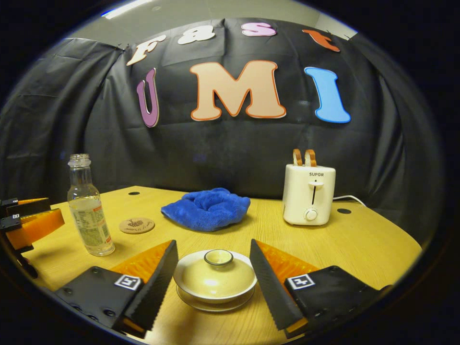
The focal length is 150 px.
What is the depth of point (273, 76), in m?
0.49
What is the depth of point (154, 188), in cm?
74.9
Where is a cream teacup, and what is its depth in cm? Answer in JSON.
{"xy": [216, 281], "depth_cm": 11.2}
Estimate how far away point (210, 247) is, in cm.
28.0
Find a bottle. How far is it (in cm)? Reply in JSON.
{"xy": [88, 206], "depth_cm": 17.6}
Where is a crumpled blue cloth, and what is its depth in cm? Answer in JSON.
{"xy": [207, 208], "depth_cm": 41.2}
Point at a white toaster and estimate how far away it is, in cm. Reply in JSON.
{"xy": [308, 194], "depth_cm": 34.4}
